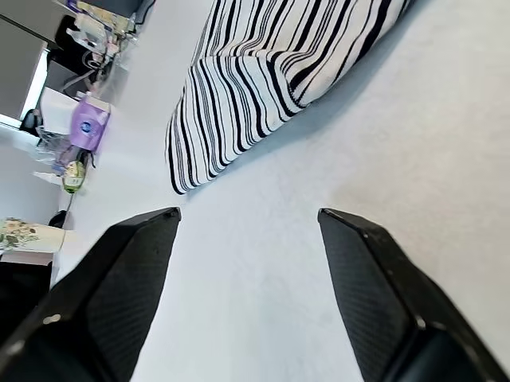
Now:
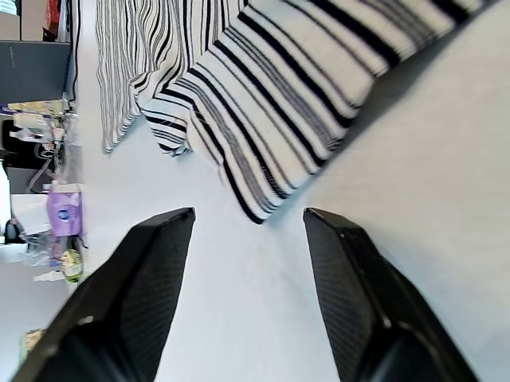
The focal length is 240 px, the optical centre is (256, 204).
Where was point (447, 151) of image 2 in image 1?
out of view
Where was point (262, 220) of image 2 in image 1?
moved
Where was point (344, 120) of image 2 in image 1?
moved
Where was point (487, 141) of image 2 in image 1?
out of view
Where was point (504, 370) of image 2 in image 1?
out of view
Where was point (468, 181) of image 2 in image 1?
out of view
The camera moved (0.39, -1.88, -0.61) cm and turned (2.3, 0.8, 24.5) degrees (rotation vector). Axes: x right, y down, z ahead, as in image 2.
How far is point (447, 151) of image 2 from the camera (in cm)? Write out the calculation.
In image 1: out of view, so can't triangulate
Estimated depth: about 7.2 cm
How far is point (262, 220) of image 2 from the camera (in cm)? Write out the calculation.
In image 1: it moved, so can't triangulate
Estimated depth: about 11.9 cm
